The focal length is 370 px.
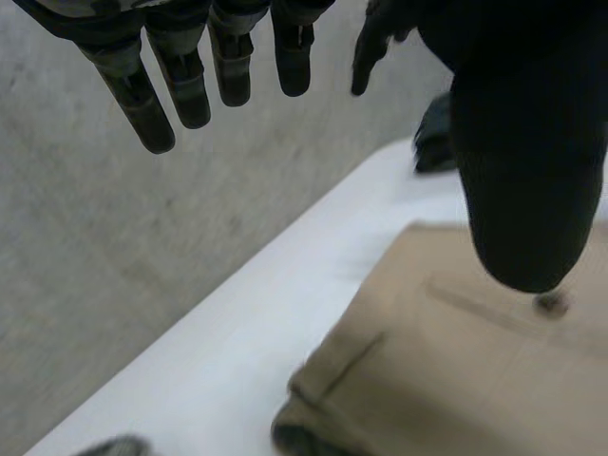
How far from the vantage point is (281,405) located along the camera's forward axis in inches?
12.39

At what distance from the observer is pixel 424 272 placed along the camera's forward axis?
0.36m

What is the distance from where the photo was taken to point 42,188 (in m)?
0.51

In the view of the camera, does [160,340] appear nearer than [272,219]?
Yes

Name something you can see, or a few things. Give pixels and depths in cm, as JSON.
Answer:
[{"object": "tan garment", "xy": [456, 371], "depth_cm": 25.1}]

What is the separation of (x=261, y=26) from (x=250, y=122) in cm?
19.8

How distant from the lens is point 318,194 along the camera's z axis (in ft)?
2.64

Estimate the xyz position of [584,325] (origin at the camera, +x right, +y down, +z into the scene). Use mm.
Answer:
(180, 61, 238)

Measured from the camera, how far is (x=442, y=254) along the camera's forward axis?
1.235 ft

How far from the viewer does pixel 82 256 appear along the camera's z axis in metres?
0.54

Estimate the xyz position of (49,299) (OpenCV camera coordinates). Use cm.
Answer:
(-35.6, 9.6, 51.6)

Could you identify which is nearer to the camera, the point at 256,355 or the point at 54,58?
the point at 256,355

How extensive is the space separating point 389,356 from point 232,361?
0.653 feet

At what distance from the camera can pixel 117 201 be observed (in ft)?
1.87

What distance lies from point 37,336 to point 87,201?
0.649ft

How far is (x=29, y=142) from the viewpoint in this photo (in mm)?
507

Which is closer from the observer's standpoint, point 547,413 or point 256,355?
point 547,413

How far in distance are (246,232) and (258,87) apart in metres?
0.28
